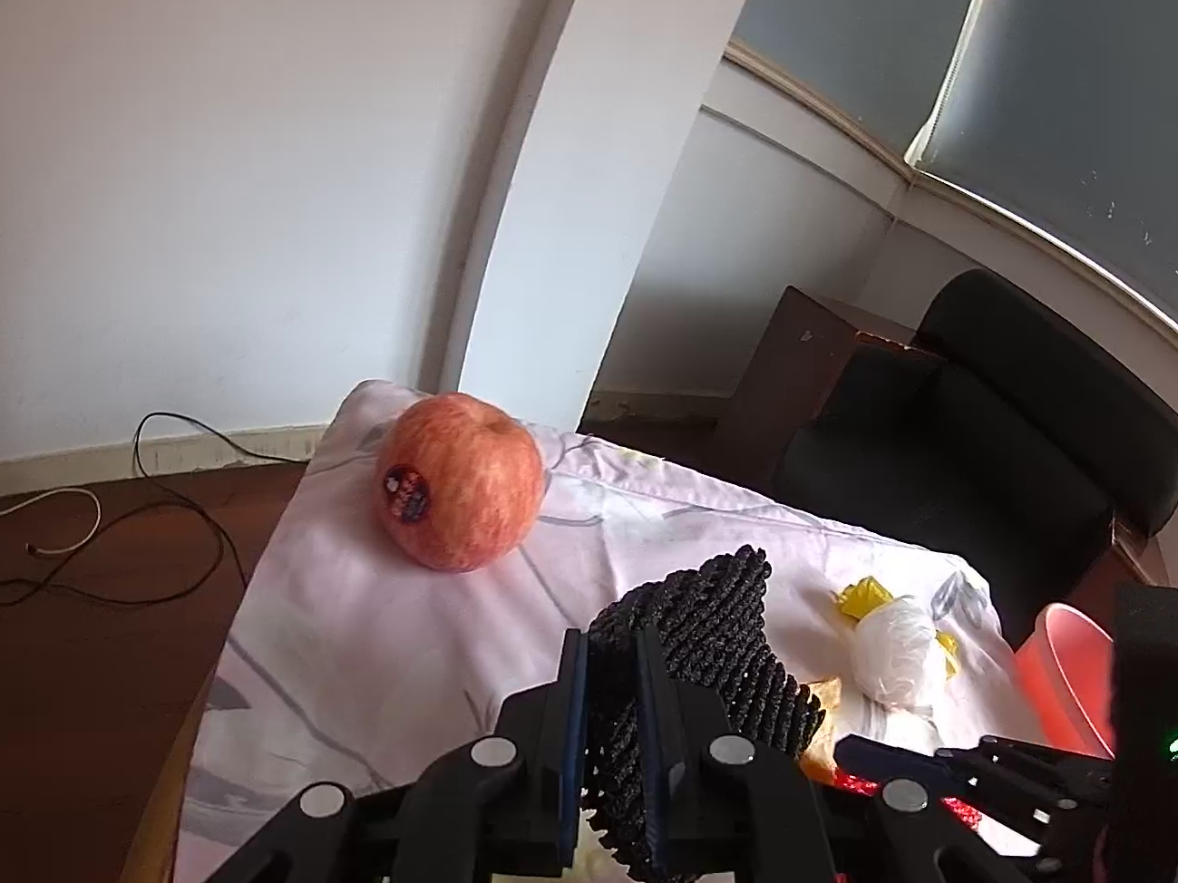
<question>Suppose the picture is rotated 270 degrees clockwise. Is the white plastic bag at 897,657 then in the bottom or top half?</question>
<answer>top</answer>
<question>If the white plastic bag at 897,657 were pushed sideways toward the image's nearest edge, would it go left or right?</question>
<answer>right</answer>
